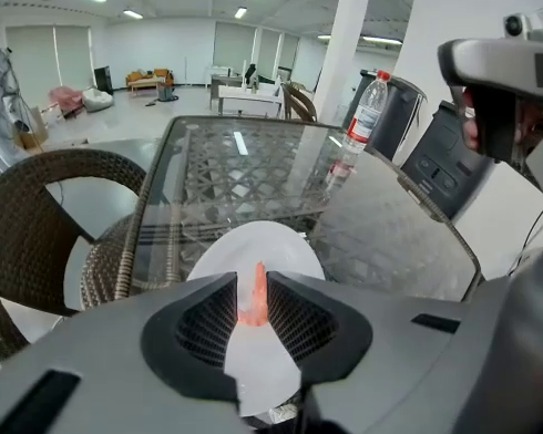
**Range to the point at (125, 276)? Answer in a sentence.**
Its depth is about 12.8 cm.

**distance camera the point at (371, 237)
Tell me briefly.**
Approximately 25.5 cm.

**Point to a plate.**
(250, 244)

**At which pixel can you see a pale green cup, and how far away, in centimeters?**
No pale green cup in view, so I can't say.

